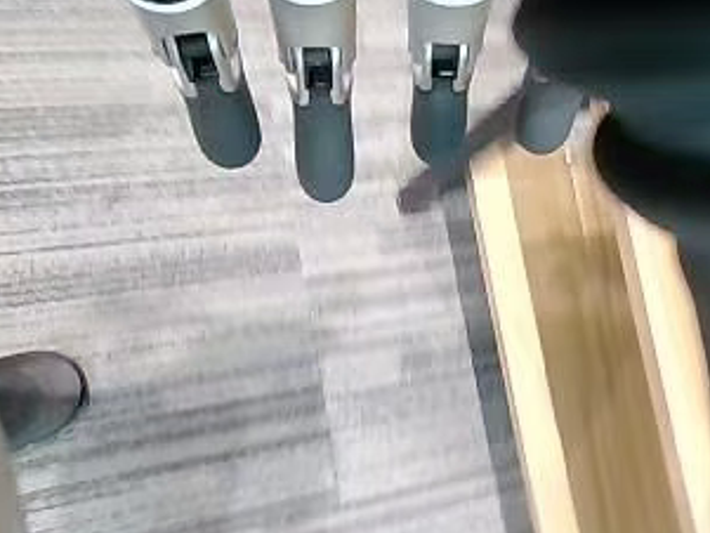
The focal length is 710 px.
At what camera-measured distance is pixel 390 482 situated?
56.2 cm

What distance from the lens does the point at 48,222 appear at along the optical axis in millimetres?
525

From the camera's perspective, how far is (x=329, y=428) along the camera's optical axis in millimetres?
556

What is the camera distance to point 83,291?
0.52m

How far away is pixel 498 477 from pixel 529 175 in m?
0.25

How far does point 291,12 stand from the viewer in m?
0.14

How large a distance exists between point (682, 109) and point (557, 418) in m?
0.47

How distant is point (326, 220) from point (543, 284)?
18.4cm

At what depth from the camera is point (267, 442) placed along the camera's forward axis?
21.30 inches

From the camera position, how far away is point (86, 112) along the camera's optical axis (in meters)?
0.55

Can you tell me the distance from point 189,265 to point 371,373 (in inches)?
6.59

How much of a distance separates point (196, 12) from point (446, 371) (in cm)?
49.1

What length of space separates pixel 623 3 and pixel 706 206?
0.064 ft

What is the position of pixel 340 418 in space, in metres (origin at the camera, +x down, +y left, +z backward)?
(0.121, 0.011, -0.559)

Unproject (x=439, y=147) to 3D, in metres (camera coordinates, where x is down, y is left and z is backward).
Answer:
(-0.030, -0.021, -0.176)

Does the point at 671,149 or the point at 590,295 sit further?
the point at 590,295

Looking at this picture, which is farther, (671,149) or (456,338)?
(456,338)

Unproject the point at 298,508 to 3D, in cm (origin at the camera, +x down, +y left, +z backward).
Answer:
(18.5, 4.3, -54.0)

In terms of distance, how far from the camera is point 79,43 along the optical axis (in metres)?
0.55

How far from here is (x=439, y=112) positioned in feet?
0.55
